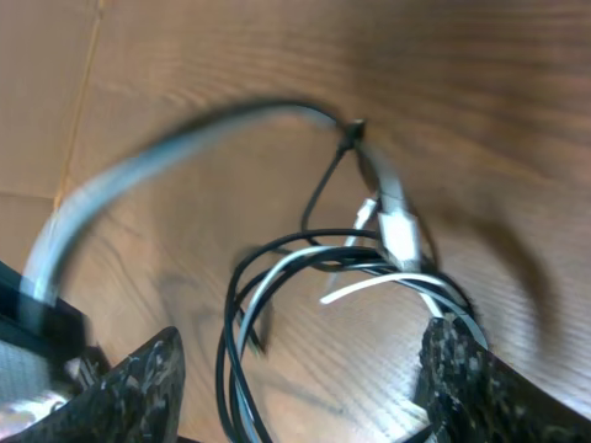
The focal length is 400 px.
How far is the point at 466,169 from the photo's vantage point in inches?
9.17

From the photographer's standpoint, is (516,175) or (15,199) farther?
(15,199)

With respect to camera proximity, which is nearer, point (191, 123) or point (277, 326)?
point (277, 326)

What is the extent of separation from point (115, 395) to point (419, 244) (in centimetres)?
21.3

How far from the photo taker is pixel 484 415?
62 mm

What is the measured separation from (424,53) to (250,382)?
29.2 centimetres

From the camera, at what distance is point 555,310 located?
0.637ft

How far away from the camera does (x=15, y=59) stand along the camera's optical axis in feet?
2.363

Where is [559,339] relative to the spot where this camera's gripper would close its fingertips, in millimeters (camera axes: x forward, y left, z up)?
(97, -128, -22)

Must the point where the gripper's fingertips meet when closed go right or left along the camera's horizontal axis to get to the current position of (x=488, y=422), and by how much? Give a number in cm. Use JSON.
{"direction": "right", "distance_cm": 3.1}

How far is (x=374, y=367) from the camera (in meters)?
0.262

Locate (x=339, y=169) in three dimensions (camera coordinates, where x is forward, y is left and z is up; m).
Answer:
(0.302, -0.033, 0.039)

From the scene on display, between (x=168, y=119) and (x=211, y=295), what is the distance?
24.8 centimetres

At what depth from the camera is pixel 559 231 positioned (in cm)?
19.7

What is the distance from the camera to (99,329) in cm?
61.2

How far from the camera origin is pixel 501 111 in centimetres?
22.2

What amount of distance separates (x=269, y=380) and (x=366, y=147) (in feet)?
0.671

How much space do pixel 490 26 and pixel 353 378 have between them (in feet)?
0.777

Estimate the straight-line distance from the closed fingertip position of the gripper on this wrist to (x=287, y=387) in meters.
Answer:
0.241

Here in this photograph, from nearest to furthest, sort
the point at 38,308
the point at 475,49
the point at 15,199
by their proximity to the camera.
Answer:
the point at 38,308 → the point at 475,49 → the point at 15,199

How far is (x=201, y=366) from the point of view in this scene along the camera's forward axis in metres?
0.405

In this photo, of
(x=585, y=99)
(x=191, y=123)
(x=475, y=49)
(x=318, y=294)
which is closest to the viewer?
(x=585, y=99)

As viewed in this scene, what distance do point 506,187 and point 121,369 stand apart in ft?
0.690

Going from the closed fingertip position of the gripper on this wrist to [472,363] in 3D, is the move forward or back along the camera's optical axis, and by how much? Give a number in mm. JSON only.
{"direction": "back", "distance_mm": 19}

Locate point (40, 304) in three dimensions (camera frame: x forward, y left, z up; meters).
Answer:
(0.112, 0.073, -0.024)

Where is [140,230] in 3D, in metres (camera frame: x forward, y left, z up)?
(0.540, 0.209, -0.012)
